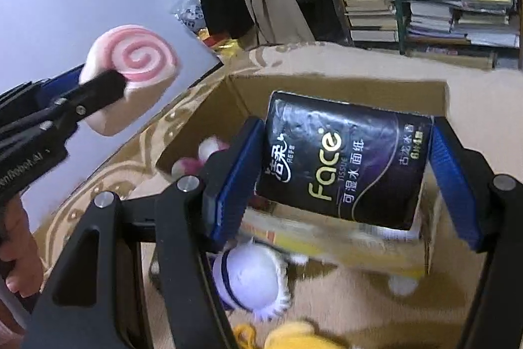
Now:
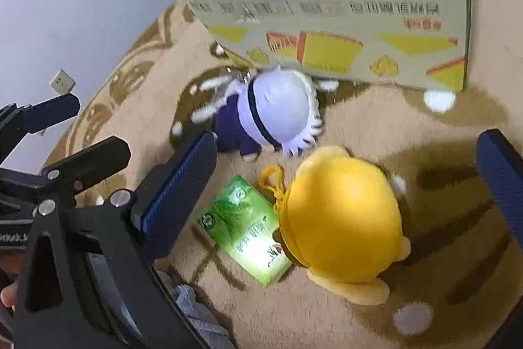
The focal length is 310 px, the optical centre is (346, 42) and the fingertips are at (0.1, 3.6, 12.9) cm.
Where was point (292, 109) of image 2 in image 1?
[262, 288]
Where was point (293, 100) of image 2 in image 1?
[263, 281]
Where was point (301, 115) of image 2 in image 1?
[271, 292]
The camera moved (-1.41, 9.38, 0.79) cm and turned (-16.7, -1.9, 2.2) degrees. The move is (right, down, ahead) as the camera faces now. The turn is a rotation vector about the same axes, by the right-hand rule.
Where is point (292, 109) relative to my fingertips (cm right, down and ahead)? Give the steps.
In image 1: (262, 288)
Lens distortion: too large to triangulate
Estimated depth: about 24.1 cm
Right of the camera = (x - centre x) * depth / focal length = (292 - 346) * 24.1 / 310 = -4.2 cm
Down from the camera = (y - centre y) * depth / focal length = (109 - 42) * 24.1 / 310 = 5.2 cm
Offset = (right, down, depth) - fingertips = (-4.2, 5.2, 24.1) - (0.1, 3.6, 12.9) = (-4.3, 1.6, 11.2) cm
If I closed now, would that point be between the fingertips? no
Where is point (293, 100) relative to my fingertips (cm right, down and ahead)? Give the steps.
In image 1: (263, 281)
Lens distortion: too large to triangulate
Estimated depth: about 24.4 cm
Right of the camera: about -4.3 cm
Down from the camera: about 4.7 cm
Offset = (right, down, depth) - fingertips = (-4.3, 4.7, 24.4) - (0.1, 3.6, 12.9) = (-4.4, 1.1, 11.5) cm
If I closed now, would that point be between the fingertips? no
